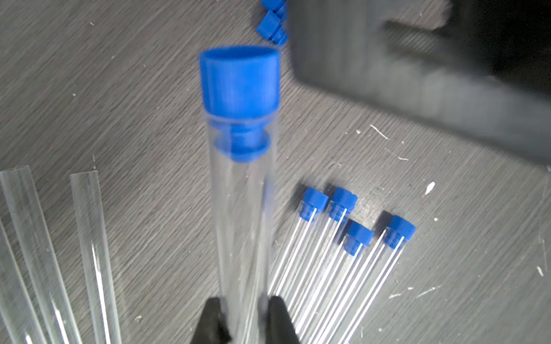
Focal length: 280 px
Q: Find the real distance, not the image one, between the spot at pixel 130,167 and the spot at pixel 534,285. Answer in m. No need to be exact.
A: around 0.32 metres
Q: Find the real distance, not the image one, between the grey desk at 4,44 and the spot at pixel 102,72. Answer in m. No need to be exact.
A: around 0.06 metres
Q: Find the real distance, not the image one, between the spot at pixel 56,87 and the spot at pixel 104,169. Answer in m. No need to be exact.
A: around 0.06 metres
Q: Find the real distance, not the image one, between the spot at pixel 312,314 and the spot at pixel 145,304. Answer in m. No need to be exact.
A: around 0.12 metres
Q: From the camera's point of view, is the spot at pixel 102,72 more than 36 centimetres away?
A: no
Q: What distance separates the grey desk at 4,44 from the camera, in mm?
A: around 149 millimetres
